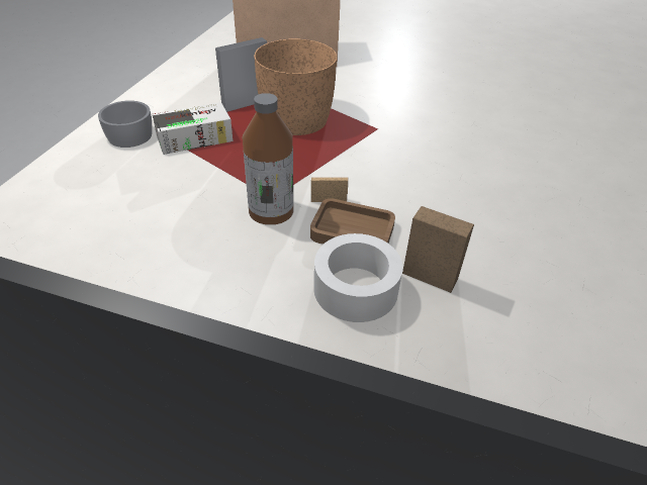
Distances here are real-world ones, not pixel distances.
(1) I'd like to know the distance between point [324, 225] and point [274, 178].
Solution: Approx. 10 cm
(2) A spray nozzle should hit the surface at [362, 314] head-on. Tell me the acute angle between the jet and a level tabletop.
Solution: Approx. 0°
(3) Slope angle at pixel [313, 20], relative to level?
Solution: Approx. 90°
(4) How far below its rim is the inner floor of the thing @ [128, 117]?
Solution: Approx. 4 cm
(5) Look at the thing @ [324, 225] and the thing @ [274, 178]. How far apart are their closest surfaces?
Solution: Approx. 4 cm
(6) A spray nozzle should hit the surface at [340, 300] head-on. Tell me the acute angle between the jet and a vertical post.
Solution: Approx. 90°
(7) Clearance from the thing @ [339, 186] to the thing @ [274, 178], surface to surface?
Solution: Approx. 3 cm
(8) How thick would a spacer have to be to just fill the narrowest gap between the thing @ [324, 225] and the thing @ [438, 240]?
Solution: Approx. 4 cm
